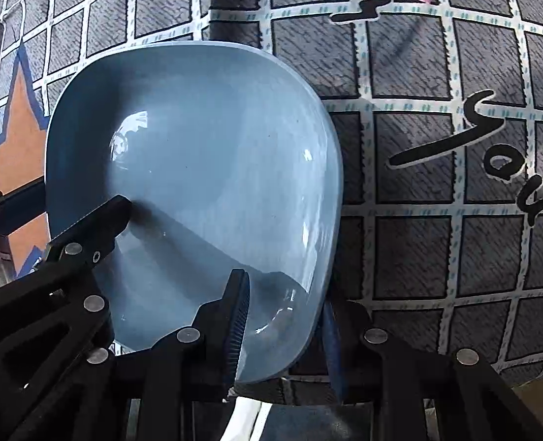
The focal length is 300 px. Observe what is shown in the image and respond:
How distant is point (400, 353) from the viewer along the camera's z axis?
73 millimetres

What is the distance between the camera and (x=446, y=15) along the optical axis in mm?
117

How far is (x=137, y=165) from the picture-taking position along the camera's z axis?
0.536 ft

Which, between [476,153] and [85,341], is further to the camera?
[476,153]

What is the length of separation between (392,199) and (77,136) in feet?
0.62

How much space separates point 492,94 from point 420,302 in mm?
130

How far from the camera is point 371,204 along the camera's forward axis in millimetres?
158

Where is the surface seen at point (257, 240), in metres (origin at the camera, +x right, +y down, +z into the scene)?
(-0.007, 0.010, 0.152)

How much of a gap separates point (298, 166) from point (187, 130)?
65 mm

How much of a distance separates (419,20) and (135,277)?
0.22 m

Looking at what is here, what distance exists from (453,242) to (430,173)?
44 mm

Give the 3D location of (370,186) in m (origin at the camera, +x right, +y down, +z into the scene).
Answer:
(0.053, -0.018, 0.155)

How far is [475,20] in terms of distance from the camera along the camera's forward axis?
0.11 metres

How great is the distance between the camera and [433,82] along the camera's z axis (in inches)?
5.17

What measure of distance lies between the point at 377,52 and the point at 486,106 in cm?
6.9

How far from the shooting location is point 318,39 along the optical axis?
139mm

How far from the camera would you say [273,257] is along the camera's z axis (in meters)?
0.15

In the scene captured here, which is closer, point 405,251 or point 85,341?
point 85,341

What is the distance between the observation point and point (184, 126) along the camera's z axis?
15.2 cm

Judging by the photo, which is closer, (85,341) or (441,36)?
(85,341)

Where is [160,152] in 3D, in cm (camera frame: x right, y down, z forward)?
(-6.2, -3.7, 15.9)
